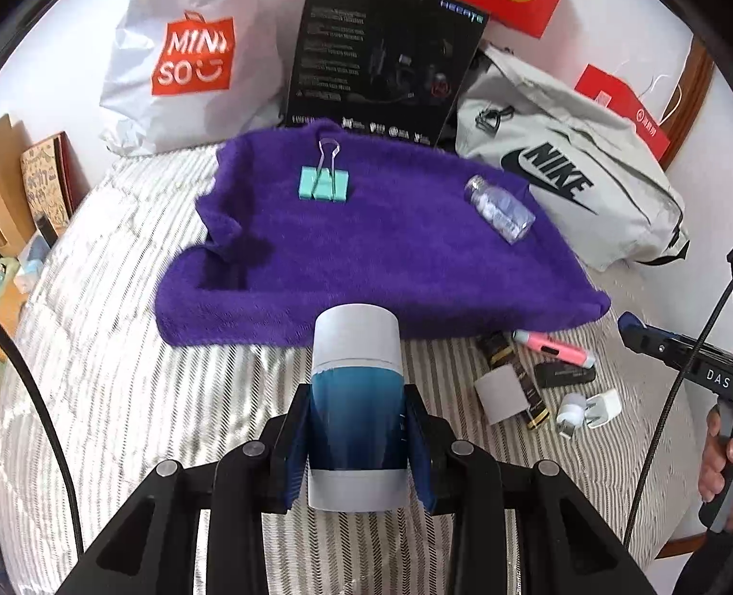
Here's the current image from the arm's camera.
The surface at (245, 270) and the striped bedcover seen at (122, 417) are 0.126 m apart.
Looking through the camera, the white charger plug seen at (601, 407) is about 0.175 m away.
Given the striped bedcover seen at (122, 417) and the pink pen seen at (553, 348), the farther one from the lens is the pink pen.
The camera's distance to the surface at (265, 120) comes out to 0.305 m.
